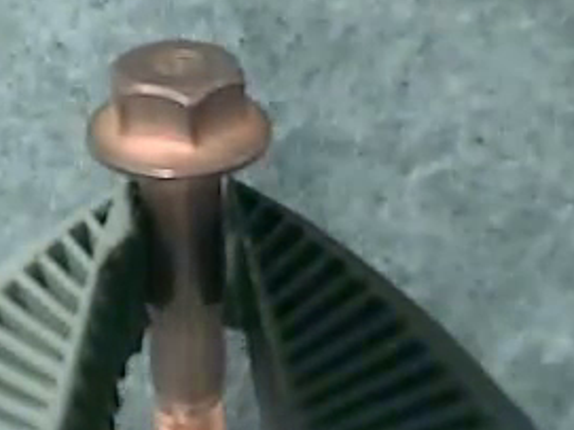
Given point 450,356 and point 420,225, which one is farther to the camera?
point 420,225

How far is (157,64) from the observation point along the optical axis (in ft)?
0.360

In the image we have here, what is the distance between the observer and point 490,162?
14.7 cm

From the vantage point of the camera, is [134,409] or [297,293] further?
[134,409]

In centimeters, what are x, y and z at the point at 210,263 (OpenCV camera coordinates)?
(-1.0, 0.6, 12.1)

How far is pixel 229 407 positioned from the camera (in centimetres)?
14.2

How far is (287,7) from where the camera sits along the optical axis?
0.144 metres

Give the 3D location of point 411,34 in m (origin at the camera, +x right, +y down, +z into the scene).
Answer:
(0.019, -0.028, 0.146)

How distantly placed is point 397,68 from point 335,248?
0.044 meters

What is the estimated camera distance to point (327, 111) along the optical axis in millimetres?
144

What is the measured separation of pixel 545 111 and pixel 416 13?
2.5 cm

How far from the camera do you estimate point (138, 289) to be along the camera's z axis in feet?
0.387

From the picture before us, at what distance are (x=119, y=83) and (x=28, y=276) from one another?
0.078ft

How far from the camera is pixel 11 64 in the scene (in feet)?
0.455

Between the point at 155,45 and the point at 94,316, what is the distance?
3.3 cm

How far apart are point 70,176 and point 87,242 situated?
0.095ft

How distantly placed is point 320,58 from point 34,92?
4.3 cm

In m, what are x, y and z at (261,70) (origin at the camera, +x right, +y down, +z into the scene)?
(-0.004, -0.022, 0.143)

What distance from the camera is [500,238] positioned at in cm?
14.7

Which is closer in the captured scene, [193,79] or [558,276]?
[193,79]

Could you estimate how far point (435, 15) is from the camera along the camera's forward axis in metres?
0.146
